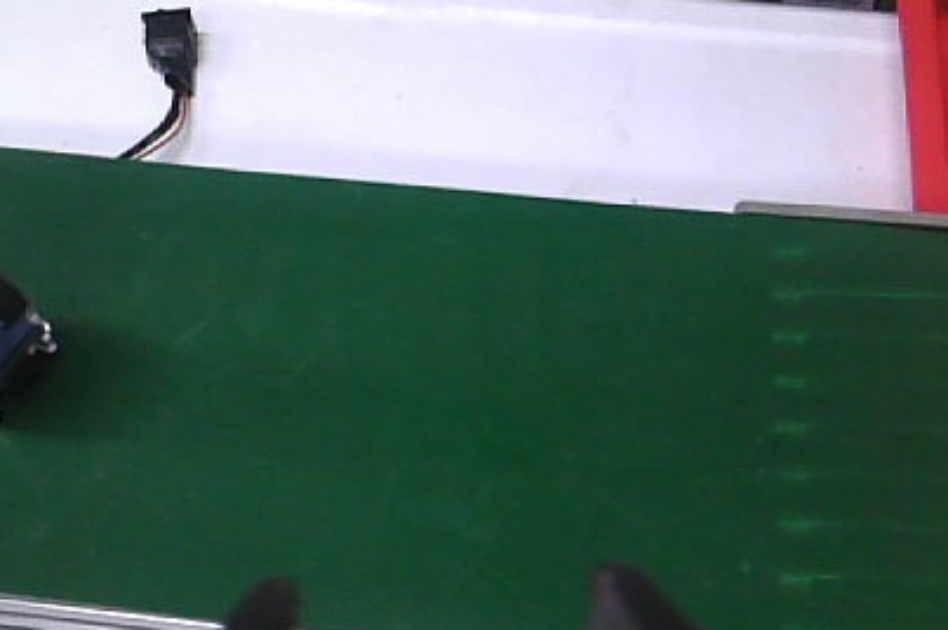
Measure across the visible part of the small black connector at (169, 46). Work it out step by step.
Real size ≈ 3.4 cm
Endpoints: (169, 10), (169, 88)
Size in pixels = 88 - 10 = 78 px
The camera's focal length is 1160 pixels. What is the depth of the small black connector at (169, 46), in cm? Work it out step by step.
Distance = focal length × real size / size in pixels = 1160 × 3.4 / 78 = 50.6 cm
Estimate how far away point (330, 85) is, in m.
0.485
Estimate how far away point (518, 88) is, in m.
0.481
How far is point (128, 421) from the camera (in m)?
0.326
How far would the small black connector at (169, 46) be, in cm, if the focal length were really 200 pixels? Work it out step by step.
Distance = focal length × real size / size in pixels = 200 × 3.4 / 78 = 8.7 cm
